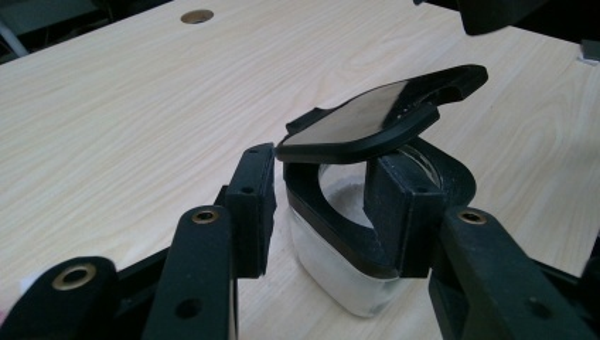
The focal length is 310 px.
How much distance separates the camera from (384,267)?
117 mm

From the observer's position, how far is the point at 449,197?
12.7 cm

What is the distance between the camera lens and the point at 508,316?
4.8 cm

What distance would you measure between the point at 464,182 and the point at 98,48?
1.524 ft

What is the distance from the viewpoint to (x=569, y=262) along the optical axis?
0.20 m

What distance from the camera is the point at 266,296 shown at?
193 mm

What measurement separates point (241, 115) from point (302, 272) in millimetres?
171

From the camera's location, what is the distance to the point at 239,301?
0.19 metres

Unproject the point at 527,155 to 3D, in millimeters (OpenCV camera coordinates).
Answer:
(197, -13, 264)

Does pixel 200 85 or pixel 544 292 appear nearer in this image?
pixel 544 292

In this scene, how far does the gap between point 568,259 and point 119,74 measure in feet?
1.51

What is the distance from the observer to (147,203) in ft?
0.79

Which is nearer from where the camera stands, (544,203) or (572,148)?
(544,203)

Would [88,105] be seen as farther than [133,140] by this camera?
Yes

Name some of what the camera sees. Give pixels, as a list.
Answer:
- small clear container (333, 276)

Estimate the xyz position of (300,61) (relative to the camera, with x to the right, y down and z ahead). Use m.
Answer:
(0.001, -0.130, 0.368)

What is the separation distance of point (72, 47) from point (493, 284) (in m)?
0.53

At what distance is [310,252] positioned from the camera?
0.18 metres
